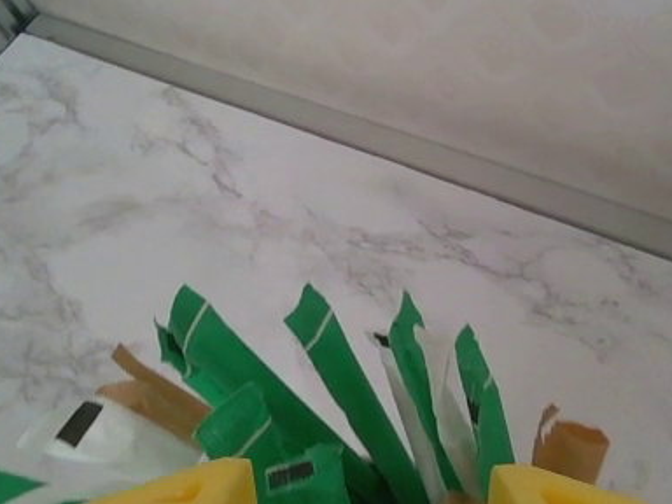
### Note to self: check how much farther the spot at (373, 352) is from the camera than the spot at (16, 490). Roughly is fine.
Just about 9 in.

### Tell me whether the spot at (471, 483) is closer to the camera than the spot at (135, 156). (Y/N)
Y

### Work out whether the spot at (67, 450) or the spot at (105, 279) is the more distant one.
That would be the spot at (105, 279).

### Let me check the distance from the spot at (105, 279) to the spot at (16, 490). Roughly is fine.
12 in

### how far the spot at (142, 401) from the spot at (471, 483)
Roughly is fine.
Estimated: 3 in.

